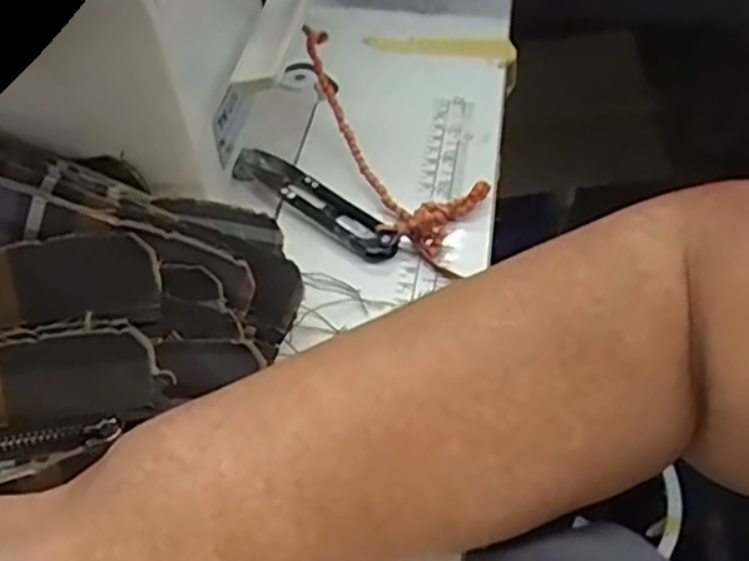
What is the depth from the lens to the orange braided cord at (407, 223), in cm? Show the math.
Opposite edges: (302, 27), (486, 197)
Real size parallel to the image plane ≈ 12.8 cm
Size in pixels = √((486 − 302)² + (197 − 27)²) = 251 px
Focal length ≈ 740 px
Distance = focal length × real size ÷ size in pixels = 740 × 12.8 ÷ 251 = 37.7 cm
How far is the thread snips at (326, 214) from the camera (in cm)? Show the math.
Opposite edges: (237, 155), (395, 254)
Real size parallel to the image plane ≈ 9.4 cm
Size in pixels = √((395 − 237)² + (254 − 155)²) = 186 px
Distance = focal length × real size ÷ size in pixels = 740 × 9.4 ÷ 186 = 37.4 cm
